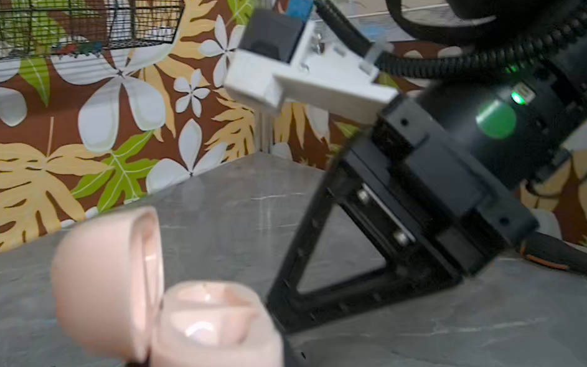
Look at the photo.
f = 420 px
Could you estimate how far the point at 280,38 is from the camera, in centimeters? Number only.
20.9

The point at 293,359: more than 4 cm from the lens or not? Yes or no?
yes

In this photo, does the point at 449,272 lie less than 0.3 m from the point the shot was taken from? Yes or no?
yes

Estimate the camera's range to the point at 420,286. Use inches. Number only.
7.6

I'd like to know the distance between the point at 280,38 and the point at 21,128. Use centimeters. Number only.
56.0

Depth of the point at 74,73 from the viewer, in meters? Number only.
0.627

